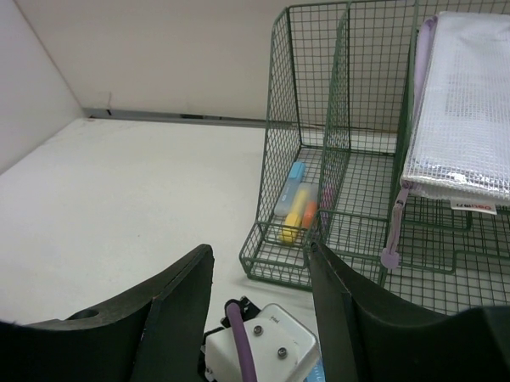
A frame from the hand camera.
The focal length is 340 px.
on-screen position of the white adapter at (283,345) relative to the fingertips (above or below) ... below
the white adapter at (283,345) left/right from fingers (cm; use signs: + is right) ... 1
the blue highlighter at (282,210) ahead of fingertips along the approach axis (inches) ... 10
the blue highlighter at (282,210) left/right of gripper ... right
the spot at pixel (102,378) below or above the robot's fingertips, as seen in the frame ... below
